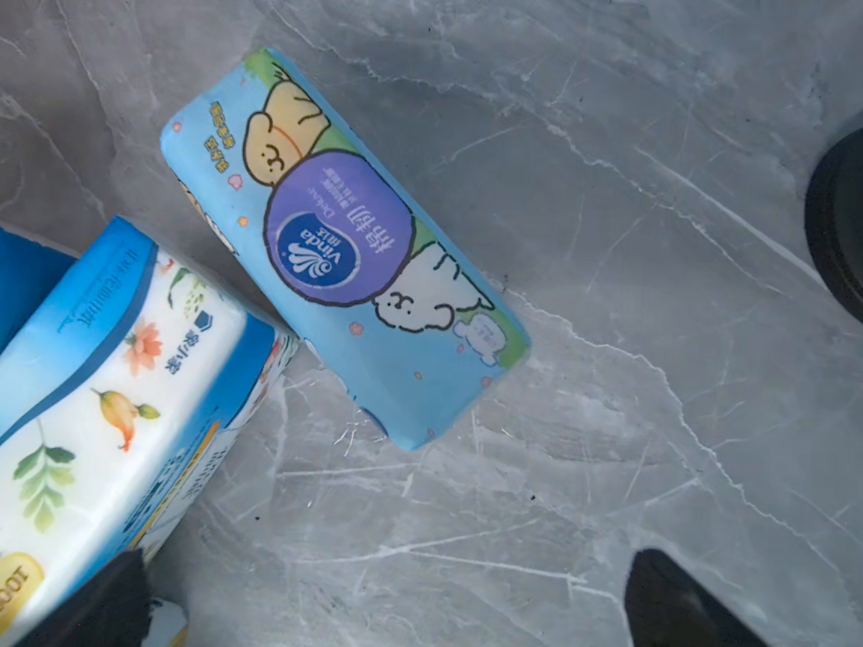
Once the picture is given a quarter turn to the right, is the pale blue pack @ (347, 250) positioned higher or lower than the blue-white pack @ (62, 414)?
lower
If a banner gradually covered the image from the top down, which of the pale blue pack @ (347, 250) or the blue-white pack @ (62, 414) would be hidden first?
the pale blue pack
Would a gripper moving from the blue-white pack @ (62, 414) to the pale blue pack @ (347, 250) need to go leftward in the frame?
no
